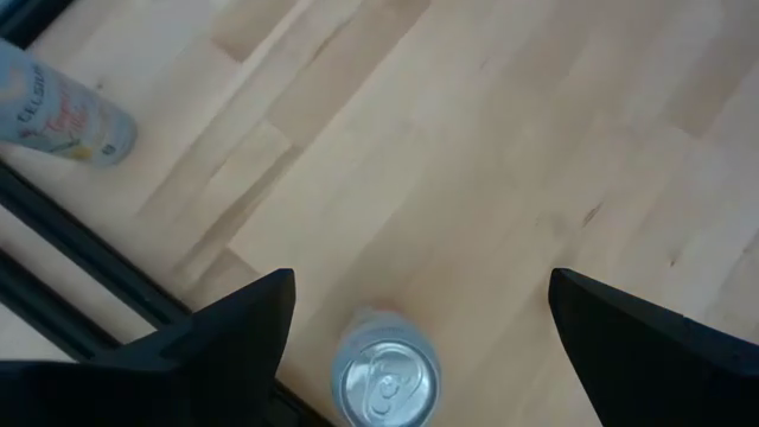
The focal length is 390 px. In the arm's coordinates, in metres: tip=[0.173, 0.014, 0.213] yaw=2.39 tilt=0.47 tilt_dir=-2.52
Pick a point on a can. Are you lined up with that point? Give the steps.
Can: pixel (59, 120)
Where the gripper would land: (370, 268)
Offset right in the image ≈ -0.211 m
Offset up in the image ≈ 0.098 m
Image right, in the arm's axes = (cos(yaw), sin(yaw)) = (cos(2.39), sin(2.39)) = (-0.731, 0.683)
Image up, in the arm's axes = (-sin(yaw), cos(yaw)) = (-0.683, -0.731)
Move = offset right × image right + offset up × image up = -0.211 × (-0.731, 0.683) + 0.098 × (-0.683, -0.731) = (0.087, -0.216) m
Target = tip + move = (0.173, 0.014) + (0.087, -0.216) = (0.260, -0.202) m
Distance to move = √(0.087² + (-0.216)²) = 0.233 m
Lined up (within 0.02 m)? 0.233 ≥ 0.02, so no
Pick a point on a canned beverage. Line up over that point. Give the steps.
Canned beverage: pixel (386, 367)
Where the gripper would land: (370, 268)
Offset right in the image ≈ 0.001 m
Offset up in the image ≈ -0.051 m
Image right, in the arm's axes = (cos(yaw), sin(yaw)) = (cos(2.39), sin(2.39)) = (-0.731, 0.683)
Image up, in the arm's axes = (-sin(yaw), cos(yaw)) = (-0.683, -0.731)
Move = offset right × image right + offset up × image up = 0.001 × (-0.731, 0.683) + (-0.051) × (-0.683, -0.731) = (0.034, 0.038) m
Target = tip + move = (0.173, 0.014) + (0.034, 0.038) = (0.207, 0.052) m
Distance to move = √(0.034² + 0.038²) = 0.051 m
Lined up before the move (within 0.02 m)? 0.051 ≥ 0.02, so no
